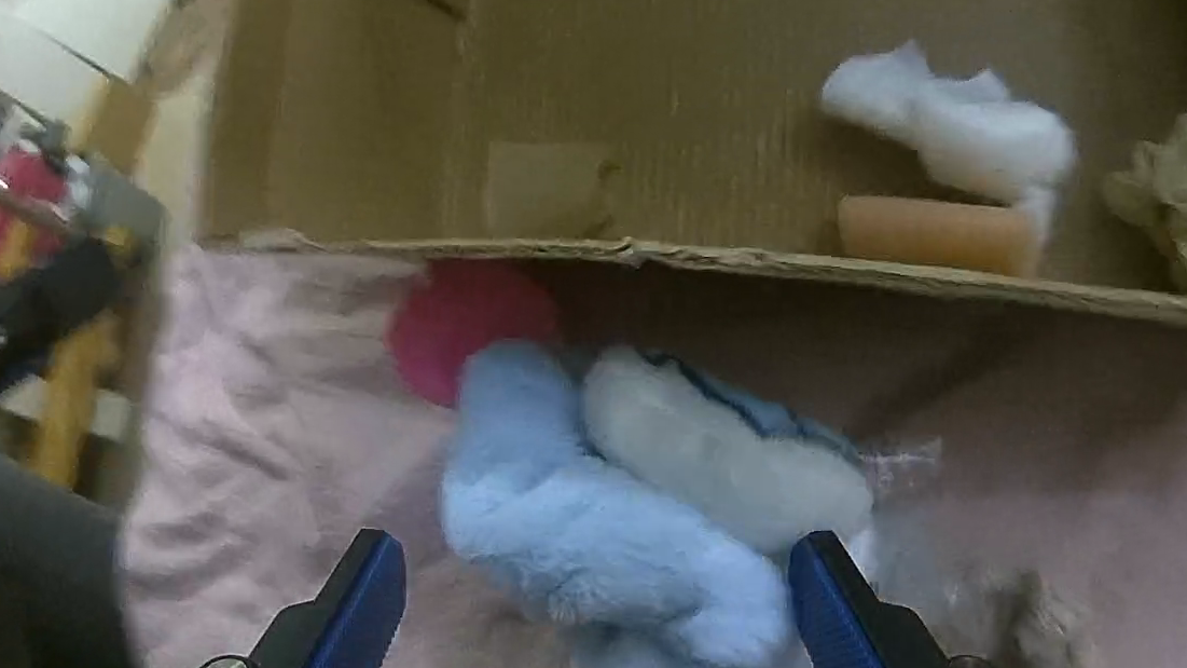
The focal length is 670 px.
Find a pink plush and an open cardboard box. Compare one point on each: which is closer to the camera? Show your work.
Pink plush: at (467, 326), depth ≈ 16.7 cm
Open cardboard box: at (823, 261), depth ≈ 8.6 cm
Comparison: 8.6 < 16.7
Closer to the camera: open cardboard box
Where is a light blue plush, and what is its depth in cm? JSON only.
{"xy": [618, 542], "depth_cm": 11.2}
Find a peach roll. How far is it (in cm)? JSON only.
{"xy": [930, 232], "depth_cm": 14.4}
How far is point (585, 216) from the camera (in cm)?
19.9
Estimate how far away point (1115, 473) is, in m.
0.122
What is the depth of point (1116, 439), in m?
0.124
